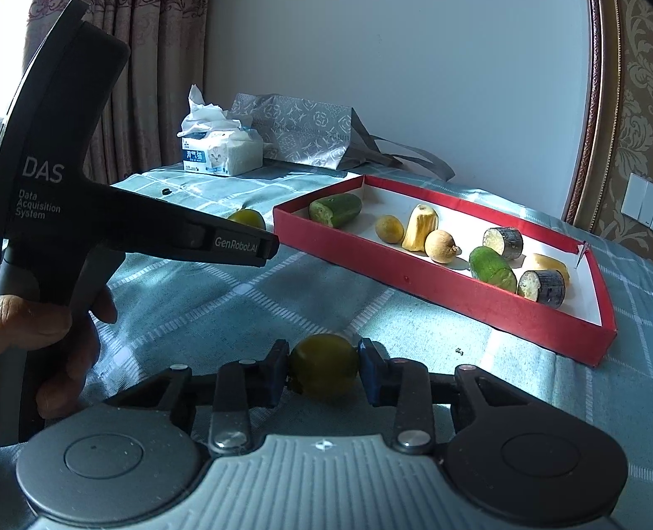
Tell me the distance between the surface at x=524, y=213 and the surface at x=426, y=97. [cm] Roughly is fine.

About 39 cm

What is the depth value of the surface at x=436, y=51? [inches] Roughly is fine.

About 23 in

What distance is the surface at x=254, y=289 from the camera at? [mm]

About 233 mm

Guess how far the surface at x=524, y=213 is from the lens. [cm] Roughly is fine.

About 45 cm

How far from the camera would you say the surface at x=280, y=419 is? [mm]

About 140 mm

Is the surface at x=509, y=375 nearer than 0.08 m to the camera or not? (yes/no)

No

